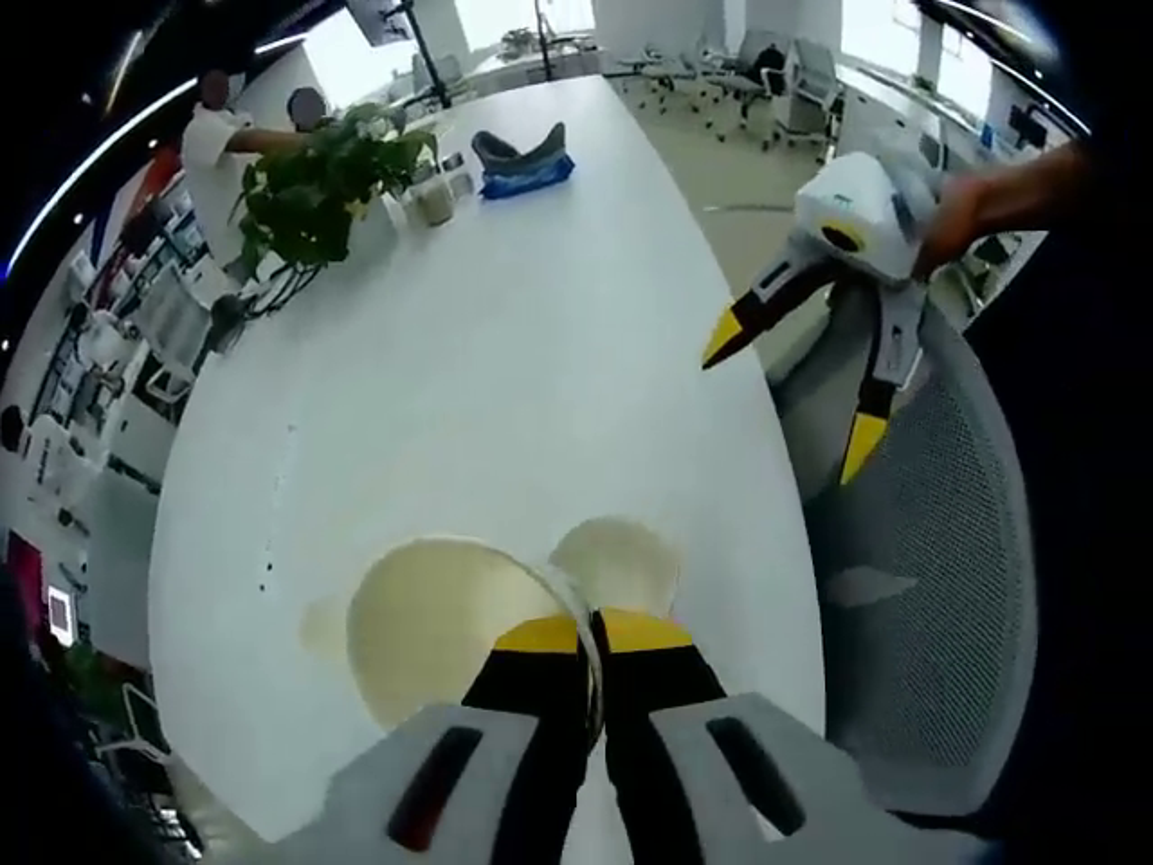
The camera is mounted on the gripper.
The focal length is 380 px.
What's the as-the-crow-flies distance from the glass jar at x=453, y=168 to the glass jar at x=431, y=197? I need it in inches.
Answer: About 3.3 inches
